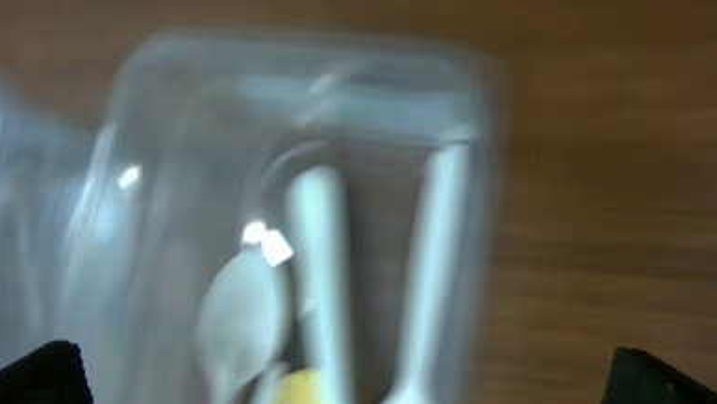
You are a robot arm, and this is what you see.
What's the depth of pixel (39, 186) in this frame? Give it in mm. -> about 341 mm
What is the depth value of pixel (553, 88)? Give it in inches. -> about 10.3 in
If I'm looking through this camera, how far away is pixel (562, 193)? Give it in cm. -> about 25.5 cm
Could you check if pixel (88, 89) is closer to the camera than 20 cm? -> nope
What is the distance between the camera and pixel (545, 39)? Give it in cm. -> about 26.5 cm
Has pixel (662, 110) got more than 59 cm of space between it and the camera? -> nope
